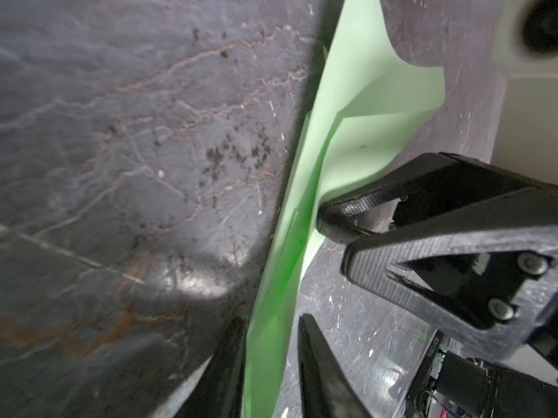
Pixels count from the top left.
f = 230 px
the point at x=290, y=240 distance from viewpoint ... 11.0 cm
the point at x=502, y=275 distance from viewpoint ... 9.6 cm
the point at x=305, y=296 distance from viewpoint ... 13.2 cm
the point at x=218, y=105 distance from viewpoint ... 7.7 cm
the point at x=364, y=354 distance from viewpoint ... 20.9 cm
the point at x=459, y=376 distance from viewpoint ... 36.5 cm
